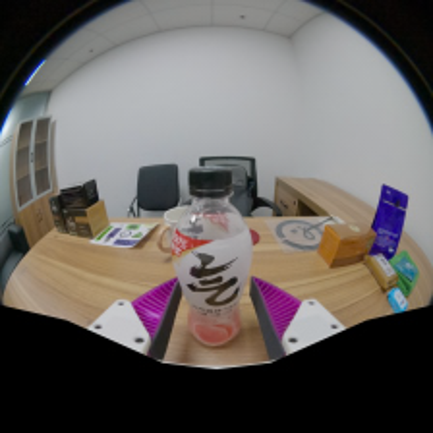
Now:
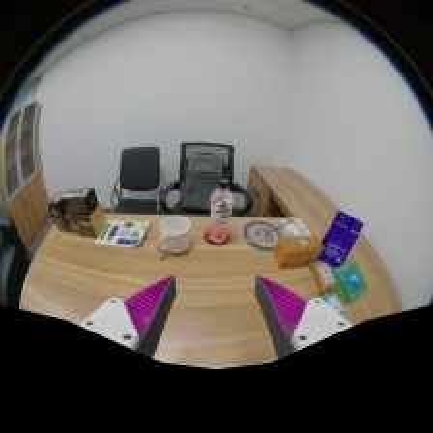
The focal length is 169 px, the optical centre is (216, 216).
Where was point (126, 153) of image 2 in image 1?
[143, 171]
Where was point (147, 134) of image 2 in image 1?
[165, 153]
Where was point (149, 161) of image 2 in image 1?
[168, 178]
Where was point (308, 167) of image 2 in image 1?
[334, 173]
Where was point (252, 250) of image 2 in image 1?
[290, 249]
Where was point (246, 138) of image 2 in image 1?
[267, 152]
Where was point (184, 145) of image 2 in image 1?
[203, 160]
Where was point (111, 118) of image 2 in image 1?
[127, 138]
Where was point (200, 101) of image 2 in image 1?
[216, 117]
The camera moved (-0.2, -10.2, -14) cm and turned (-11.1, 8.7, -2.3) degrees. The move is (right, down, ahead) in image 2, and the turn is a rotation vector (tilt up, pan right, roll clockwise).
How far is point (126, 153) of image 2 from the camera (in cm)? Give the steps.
Same point in image 1: (143, 171)
Lens distortion: too large to triangulate
Depth ≈ 125.3 cm
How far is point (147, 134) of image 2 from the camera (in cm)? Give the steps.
Same point in image 1: (165, 153)
Lens distortion: too large to triangulate
Depth ≈ 141.7 cm
